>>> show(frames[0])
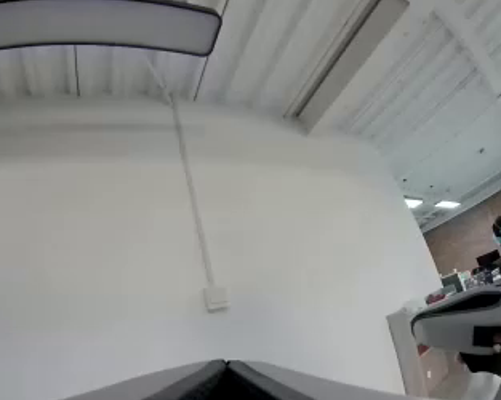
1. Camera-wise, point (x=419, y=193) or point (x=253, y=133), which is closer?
point (x=253, y=133)
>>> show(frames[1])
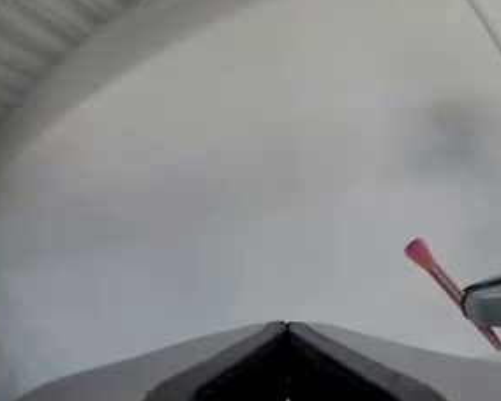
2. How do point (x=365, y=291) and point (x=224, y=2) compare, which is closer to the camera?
point (x=365, y=291)
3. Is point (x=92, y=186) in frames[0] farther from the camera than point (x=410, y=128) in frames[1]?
yes
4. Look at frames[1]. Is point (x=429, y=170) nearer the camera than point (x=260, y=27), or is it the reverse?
point (x=429, y=170)
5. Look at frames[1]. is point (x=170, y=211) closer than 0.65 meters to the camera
no
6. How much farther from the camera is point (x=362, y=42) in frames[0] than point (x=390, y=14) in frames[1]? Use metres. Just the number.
0.76
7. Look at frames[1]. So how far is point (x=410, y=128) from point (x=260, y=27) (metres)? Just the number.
0.63
